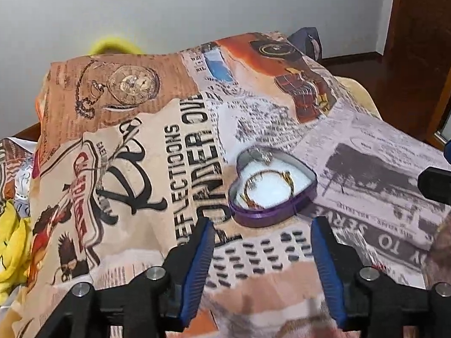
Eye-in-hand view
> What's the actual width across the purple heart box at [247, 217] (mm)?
92 mm
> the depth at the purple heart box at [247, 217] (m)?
0.272 m
